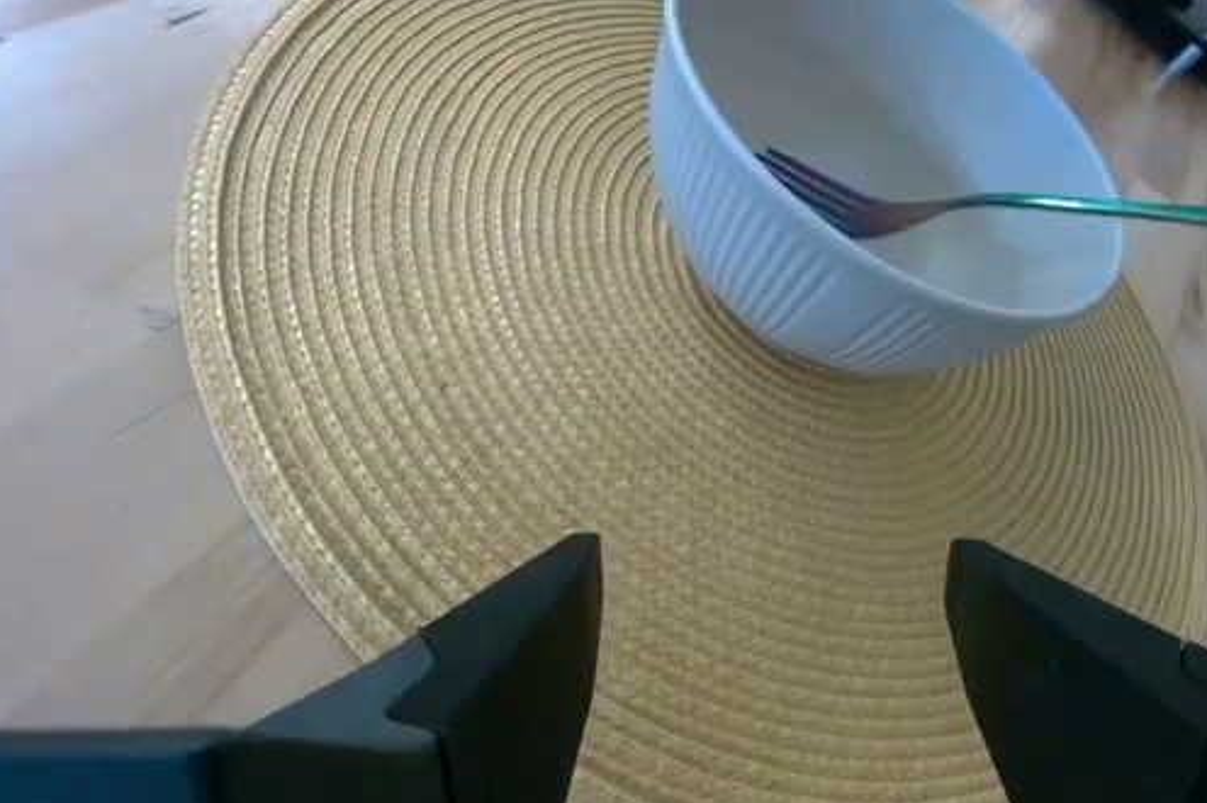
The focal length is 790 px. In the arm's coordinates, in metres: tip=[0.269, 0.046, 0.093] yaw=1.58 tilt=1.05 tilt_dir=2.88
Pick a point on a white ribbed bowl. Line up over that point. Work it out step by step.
White ribbed bowl: at (835, 295)
Spot straight below the gripper: (596, 751)
Error right in the image: about 0.030 m
Error up in the image: about 0.094 m
Image right, in the arm's axes = (cos(yaw), sin(yaw)) = (cos(1.58), sin(1.58)) = (-0.009, 1.000)
Image up, in the arm's axes = (-sin(yaw), cos(yaw)) = (-1.000, -0.009)
Move = error right * image right + error up * image up = 0.030 * (-0.009, 1.000) + 0.094 * (-1.000, -0.009) = (-0.094, 0.029) m
New position = tip + move = (0.269, 0.046) + (-0.094, 0.029) = (0.175, 0.075) m
Length of the move = sqrt((-0.094)^2 + 0.029^2) = 0.098 m
Lined up already (within 0.02 m)? 0.098 >= 0.02, so no
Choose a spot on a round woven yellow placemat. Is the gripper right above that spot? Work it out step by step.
Round woven yellow placemat: at (497, 363)
Spot straight below the gripper: (596, 751)
Error right in the image: about -0.040 m
Error up in the image: about 0.094 m
Image right, in the arm's axes = (cos(yaw), sin(yaw)) = (cos(1.58), sin(1.58)) = (-0.009, 1.000)
Image up, in the arm's axes = (-sin(yaw), cos(yaw)) = (-1.000, -0.009)
Move = error right * image right + error up * image up = -0.040 * (-0.009, 1.000) + 0.094 * (-1.000, -0.009) = (-0.094, -0.041) m
New position = tip + move = (0.269, 0.046) + (-0.094, -0.041) = (0.175, 0.005) m
Length of the move = sqrt((-0.094)^2 + (-0.041)^2) = 0.103 m
Lined up (within 0.02 m)? 0.103 >= 0.02, so no
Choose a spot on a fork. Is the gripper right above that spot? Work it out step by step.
Fork: at (904, 212)
Spot straight below the gripper: (596, 751)
Error right in the image: about 0.083 m
Error up in the image: about 0.186 m
Image right, in the arm's axes = (cos(yaw), sin(yaw)) = (cos(1.58), sin(1.58)) = (-0.009, 1.000)
Image up, in the arm's axes = (-sin(yaw), cos(yaw)) = (-1.000, -0.009)
Move = error right * image right + error up * image up = 0.083 * (-0.009, 1.000) + 0.186 * (-1.000, -0.009) = (-0.187, 0.081) m
New position = tip + move = (0.269, 0.046) + (-0.187, 0.081) = (0.082, 0.127) m
Length of the move = sqrt((-0.187)^2 + 0.081^2) = 0.204 m
Lined up (within 0.02 m)? 0.204 >= 0.02, so no
